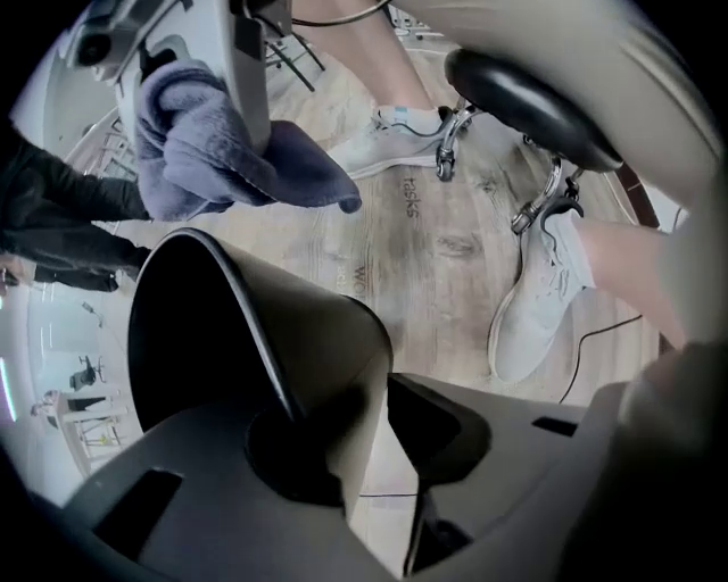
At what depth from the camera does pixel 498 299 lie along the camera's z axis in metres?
0.25

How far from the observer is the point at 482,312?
0.26 meters

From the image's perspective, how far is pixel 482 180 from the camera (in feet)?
0.96

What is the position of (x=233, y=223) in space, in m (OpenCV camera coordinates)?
(-0.384, -0.194, 0.411)

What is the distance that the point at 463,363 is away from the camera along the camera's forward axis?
247 mm

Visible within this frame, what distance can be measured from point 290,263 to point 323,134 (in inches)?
16.70

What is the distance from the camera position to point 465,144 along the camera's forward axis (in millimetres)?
315

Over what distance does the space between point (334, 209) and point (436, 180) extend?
0.738 feet

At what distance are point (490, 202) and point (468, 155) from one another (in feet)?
0.48

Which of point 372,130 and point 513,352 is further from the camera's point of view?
point 372,130

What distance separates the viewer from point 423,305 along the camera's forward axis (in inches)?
10.88

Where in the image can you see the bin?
(302, 331)

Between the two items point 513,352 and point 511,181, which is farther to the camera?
point 511,181

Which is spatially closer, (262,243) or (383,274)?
(383,274)

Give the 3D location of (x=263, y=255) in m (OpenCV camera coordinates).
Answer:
(-0.238, -0.081, 0.363)

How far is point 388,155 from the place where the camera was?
298mm

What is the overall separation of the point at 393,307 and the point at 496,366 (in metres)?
0.19

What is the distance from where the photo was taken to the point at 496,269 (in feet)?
0.85
